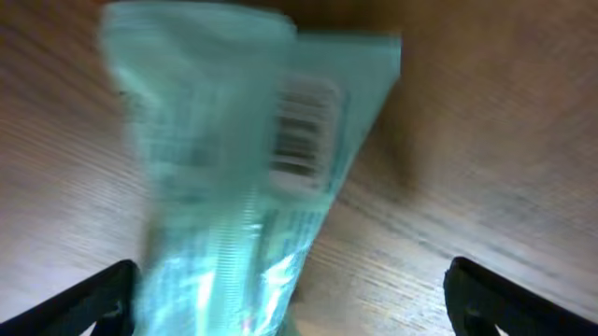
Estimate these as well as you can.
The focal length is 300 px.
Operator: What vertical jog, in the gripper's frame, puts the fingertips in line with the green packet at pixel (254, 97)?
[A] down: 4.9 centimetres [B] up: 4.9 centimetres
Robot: B
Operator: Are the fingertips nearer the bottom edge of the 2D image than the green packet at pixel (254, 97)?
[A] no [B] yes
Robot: B
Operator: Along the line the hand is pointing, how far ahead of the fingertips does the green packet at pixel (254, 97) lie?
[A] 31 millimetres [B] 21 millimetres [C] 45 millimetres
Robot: A
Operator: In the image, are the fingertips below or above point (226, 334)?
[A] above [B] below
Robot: A
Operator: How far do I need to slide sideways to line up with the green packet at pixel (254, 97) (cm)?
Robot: Left: 1.4 centimetres.
